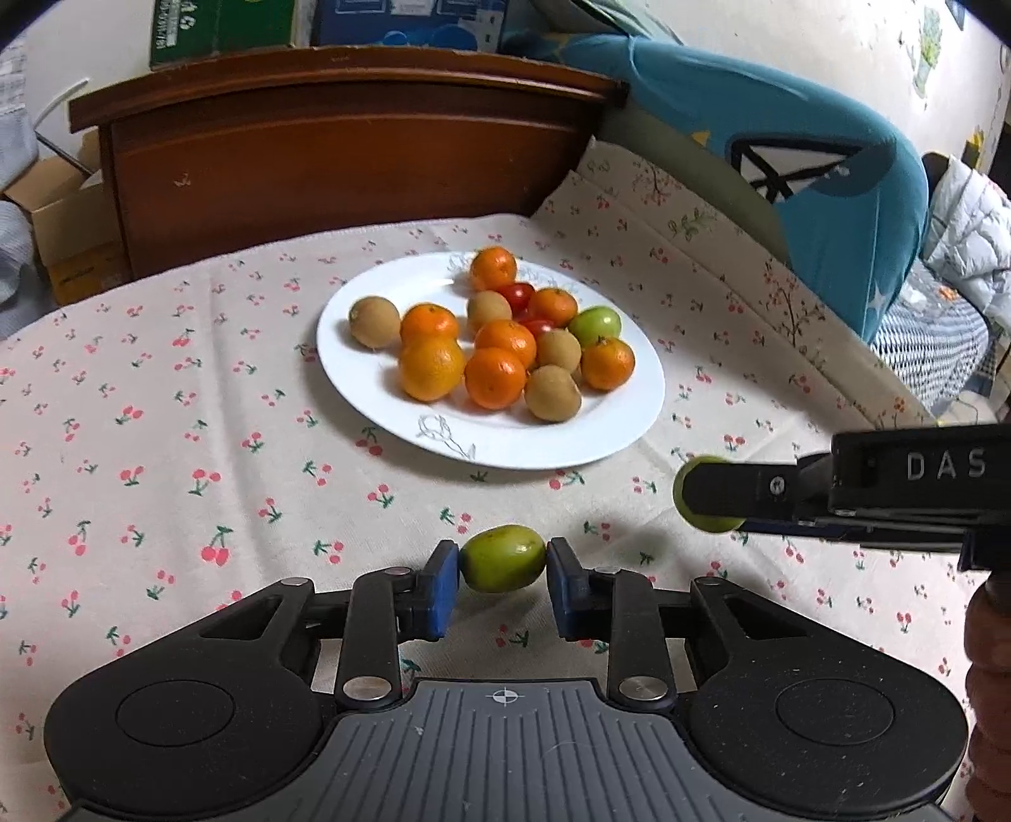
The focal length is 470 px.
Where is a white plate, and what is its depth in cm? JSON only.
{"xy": [450, 426], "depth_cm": 21.5}
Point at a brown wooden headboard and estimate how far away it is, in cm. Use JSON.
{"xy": [222, 155], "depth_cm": 26.8}
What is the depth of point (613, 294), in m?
0.37
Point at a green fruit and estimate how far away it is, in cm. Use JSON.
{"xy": [500, 560], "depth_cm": 14.2}
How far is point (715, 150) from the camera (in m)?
0.30
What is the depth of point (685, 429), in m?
0.26
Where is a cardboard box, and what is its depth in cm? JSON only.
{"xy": [475, 32], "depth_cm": 41.6}
